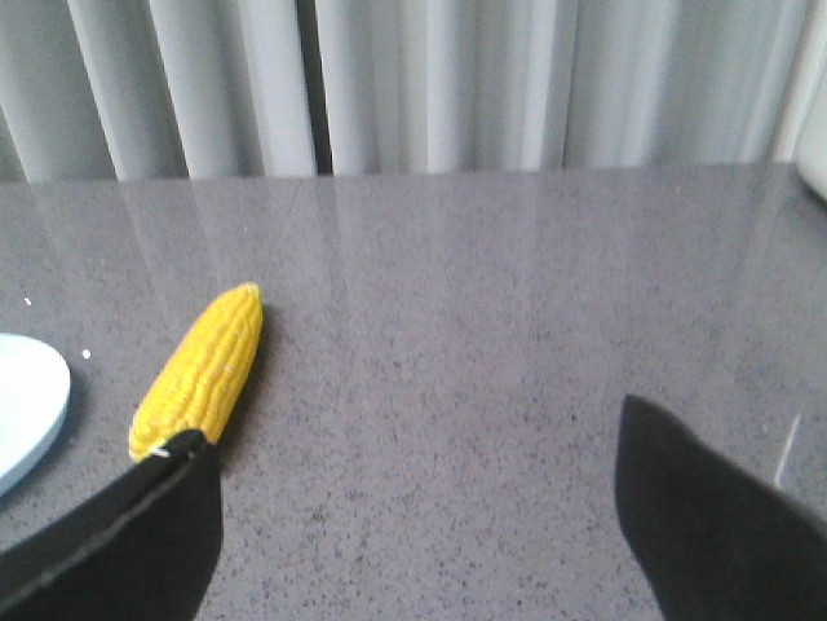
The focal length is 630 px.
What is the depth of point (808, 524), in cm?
7.7
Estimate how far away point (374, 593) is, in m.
0.31
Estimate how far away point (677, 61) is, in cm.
69.3
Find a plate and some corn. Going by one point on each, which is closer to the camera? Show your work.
Plate: pixel (35, 381), depth ≈ 43.8 cm
Corn: pixel (194, 395), depth ≈ 36.4 cm
Comparison: 36.4 < 43.8
Answer: corn
